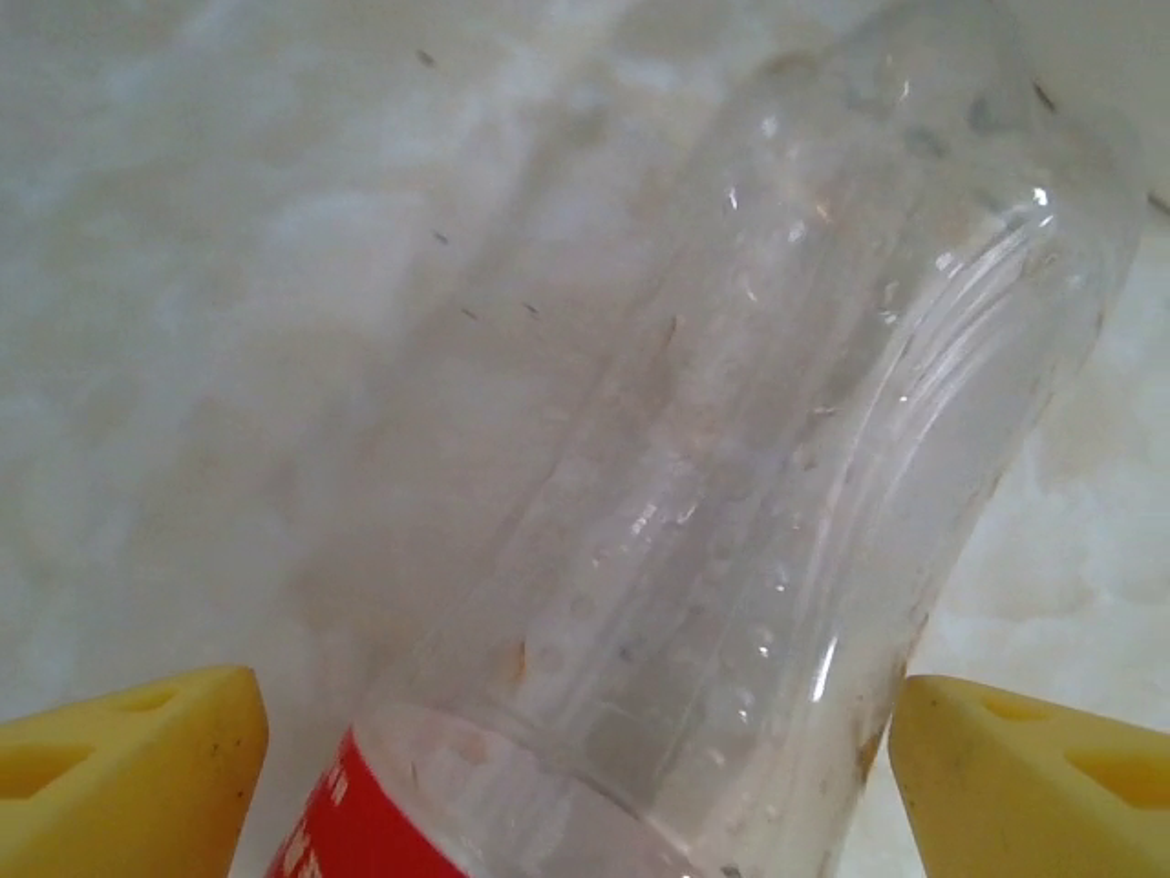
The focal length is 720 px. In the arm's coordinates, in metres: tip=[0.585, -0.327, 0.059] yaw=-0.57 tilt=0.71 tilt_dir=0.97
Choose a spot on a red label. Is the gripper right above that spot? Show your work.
Red label: pixel (351, 833)
Where the gripper would land: (573, 691)
Offset right in the picture ~ -0.024 m
Offset up in the picture ~ -0.012 m
Picture right, in the arm's axes = (cos(yaw), sin(yaw)) = (cos(-0.57), sin(-0.57)) = (0.842, -0.540)
Picture up, in the arm's axes = (-sin(yaw), cos(yaw)) = (0.540, 0.842)
Move = offset right * picture right + offset up * picture up = -0.024 * (0.842, -0.540) + (-0.012) * (0.540, 0.842) = (-0.027, 0.003) m
Goal = tip + move = (0.585, -0.327) + (-0.027, 0.003) = (0.558, -0.324) m
Distance to move = sqrt((-0.027)**2 + 0.003**2) = 0.027 m
Lined up (within 0.02 m)? 0.027 >= 0.02, so no
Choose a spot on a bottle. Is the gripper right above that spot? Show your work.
Bottle: pixel (651, 695)
Where the gripper would land: (573, 691)
Offset right in the picture ~ 0.014 m
Offset up in the picture ~ -0.001 m
Picture right, in the arm's axes = (cos(yaw), sin(yaw)) = (cos(-0.57), sin(-0.57)) = (0.842, -0.540)
Picture up, in the arm's axes = (-sin(yaw), cos(yaw)) = (0.540, 0.842)
Move = offset right * picture right + offset up * picture up = 0.014 * (0.842, -0.540) + (-0.001) * (0.540, 0.842) = (0.011, -0.008) m
Goal = tip + move = (0.585, -0.327) + (0.011, -0.008) = (0.596, -0.335) m
Distance to move = sqrt(0.011**2 + (-0.008)**2) = 0.014 m
Lined up (within 0.02 m)? 0.014 < 0.02, so yes
